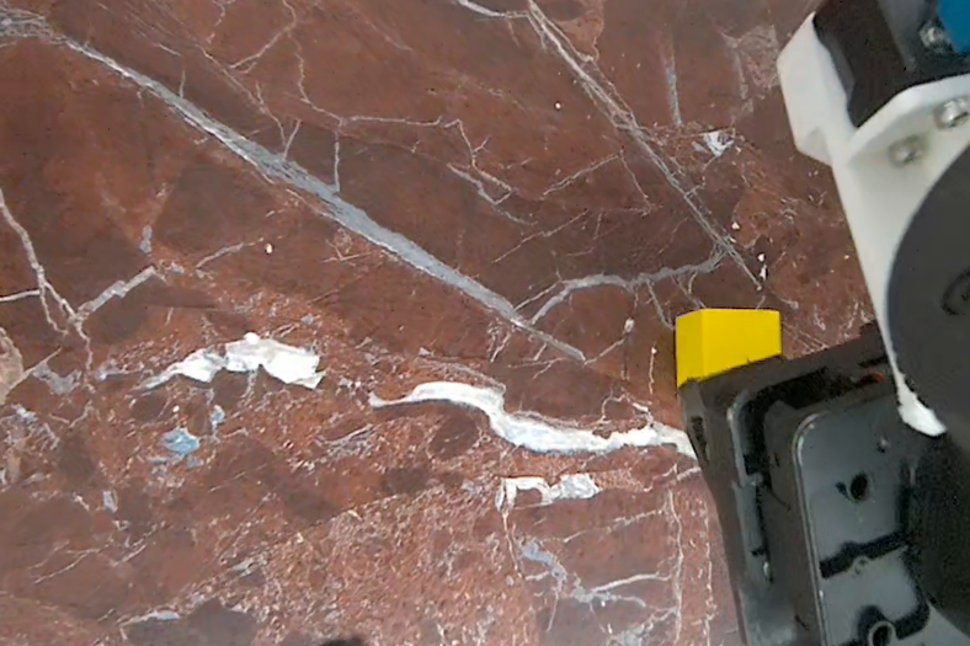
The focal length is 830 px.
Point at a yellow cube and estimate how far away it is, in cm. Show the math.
Location: (724, 336)
Endpoints: (676, 351), (781, 319)
Size in the image = √((781 − 676)² + (351 − 319)²) = 110 px
True size ≈ 3.9 cm
Distance from the camera = focal length × true size / size in the image = 830 × 3.9 / 110 = 29.4 cm
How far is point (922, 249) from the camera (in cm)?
10.0
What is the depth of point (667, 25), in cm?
34.4
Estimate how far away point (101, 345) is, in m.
0.276
